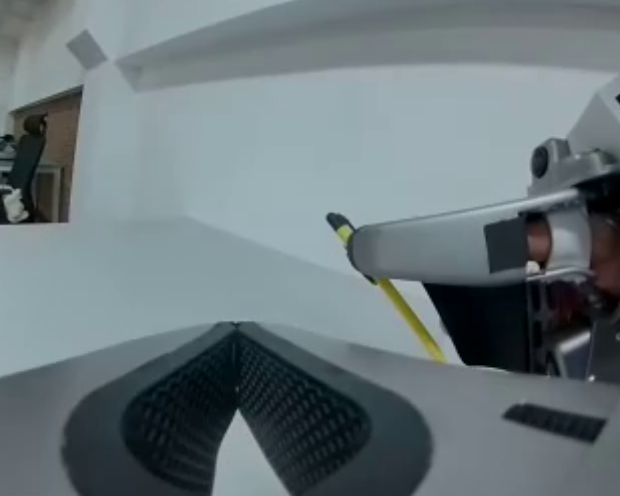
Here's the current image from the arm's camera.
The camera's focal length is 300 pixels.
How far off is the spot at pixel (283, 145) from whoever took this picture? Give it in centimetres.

approximately 90.0 centimetres

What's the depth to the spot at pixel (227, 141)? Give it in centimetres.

approximately 100.4 centimetres

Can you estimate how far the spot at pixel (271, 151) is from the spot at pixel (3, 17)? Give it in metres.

approximately 4.915 metres

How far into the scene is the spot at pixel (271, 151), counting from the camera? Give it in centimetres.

approximately 92.6 centimetres

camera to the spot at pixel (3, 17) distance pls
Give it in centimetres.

approximately 197.6 centimetres

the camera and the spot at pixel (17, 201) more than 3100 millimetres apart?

no

